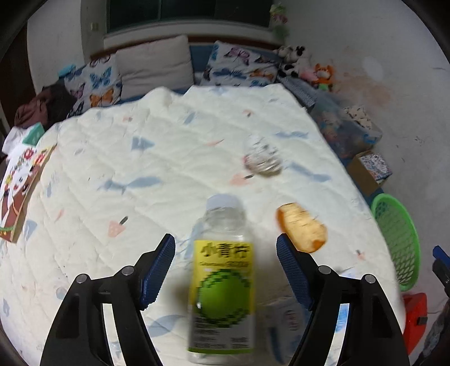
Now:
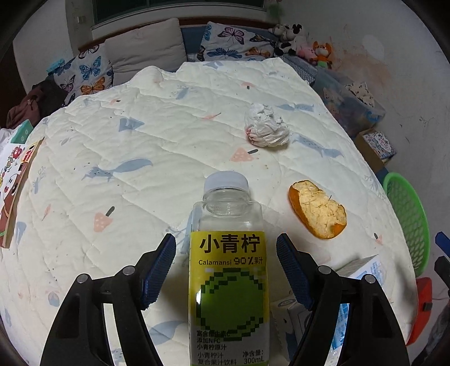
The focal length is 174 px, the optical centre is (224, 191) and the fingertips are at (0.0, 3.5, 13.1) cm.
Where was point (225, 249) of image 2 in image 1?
[221, 254]
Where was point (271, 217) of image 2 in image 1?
[261, 232]
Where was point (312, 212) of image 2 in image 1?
[297, 230]
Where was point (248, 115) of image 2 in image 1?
[246, 145]
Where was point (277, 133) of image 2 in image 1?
[270, 161]
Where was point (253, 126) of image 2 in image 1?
[249, 156]
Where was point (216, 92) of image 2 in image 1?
[219, 119]
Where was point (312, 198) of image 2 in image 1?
[298, 218]
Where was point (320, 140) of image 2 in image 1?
[311, 166]
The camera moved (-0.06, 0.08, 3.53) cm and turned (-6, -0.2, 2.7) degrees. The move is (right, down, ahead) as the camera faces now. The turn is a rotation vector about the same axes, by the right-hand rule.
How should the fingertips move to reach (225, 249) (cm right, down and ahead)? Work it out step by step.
Match in image 1: (221, 254)
Lens distortion: too large to triangulate
Estimated depth: about 10.7 cm
Right of the camera = (x - centre x) * depth / focal length = (225 - 224) * 10.7 / 174 = 0.1 cm
Down from the camera = (y - centre y) * depth / focal length = (249 - 191) * 10.7 / 174 = 3.6 cm
Offset = (right, down, depth) - fingertips = (0.1, 3.6, 10.7) - (0.0, 3.5, 13.1) = (0.1, 0.1, -2.4) cm
Between the fingers? yes
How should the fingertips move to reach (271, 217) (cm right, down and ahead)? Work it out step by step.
Match in image 1: (261, 232)
Lens distortion: small
Corrected for the turn = (261, 232) rotated by (6, 0.2, -2.7) degrees = (262, 211)
Parallax in x = 262 - 271 = -9 px, too small to triangulate
Estimated depth: about 16.9 cm
Right of the camera: about 4.8 cm
Down from the camera: about 2.6 cm
Offset = (right, down, depth) - fingertips = (4.8, 2.6, 16.9) - (0.0, 3.5, 13.1) = (4.8, -0.9, 3.8) cm
Between the fingers? no
